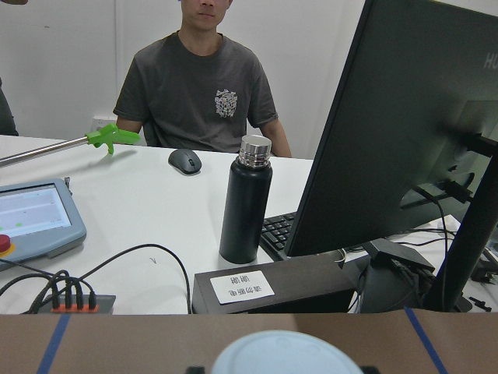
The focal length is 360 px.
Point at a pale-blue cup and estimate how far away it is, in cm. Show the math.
Position in the image: (280, 355)
Edge pixels: (221, 352), (343, 352)
Apparent span = 343 - 221 = 122 px
Actual span ≈ 6.2 cm
Distance from the camera = focal length · actual span / apparent span = 360 · 6.2 / 122 = 18.3 cm
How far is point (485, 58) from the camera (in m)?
0.435
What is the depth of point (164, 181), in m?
0.864
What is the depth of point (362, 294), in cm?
57.9
